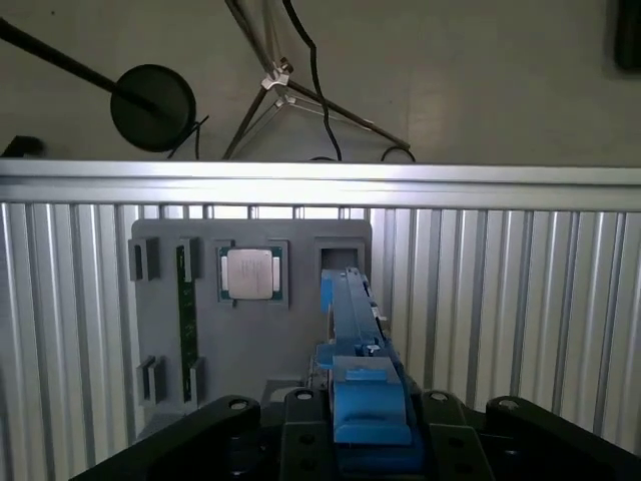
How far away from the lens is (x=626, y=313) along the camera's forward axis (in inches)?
13.76

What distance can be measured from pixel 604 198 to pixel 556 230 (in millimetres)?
49

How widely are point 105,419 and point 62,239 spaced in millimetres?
168

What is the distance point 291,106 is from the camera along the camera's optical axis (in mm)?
1055

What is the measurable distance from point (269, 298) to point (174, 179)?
132mm

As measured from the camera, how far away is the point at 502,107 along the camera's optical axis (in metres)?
1.090

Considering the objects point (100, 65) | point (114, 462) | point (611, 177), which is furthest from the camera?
point (100, 65)

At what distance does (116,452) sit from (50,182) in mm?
252

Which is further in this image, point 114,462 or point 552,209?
point 552,209

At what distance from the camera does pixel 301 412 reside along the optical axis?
102 mm

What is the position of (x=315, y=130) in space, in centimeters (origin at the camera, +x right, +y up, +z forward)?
(-1.1, 30.9, 106.5)

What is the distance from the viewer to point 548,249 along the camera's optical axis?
13.66 inches

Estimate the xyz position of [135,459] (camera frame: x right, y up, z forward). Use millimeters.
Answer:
(-39, -45, 83)

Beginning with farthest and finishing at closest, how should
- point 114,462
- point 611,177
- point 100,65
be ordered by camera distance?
1. point 100,65
2. point 611,177
3. point 114,462

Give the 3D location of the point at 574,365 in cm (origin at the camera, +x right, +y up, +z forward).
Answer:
(22.9, -10.7, 35.3)

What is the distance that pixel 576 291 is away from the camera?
348 mm

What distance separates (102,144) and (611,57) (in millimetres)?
1424

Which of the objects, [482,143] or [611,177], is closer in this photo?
[611,177]

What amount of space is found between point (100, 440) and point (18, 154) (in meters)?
1.025

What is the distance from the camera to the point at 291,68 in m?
0.767

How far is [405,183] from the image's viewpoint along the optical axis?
34.1cm

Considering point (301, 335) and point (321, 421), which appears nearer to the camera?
point (321, 421)

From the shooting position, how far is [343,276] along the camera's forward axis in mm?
231
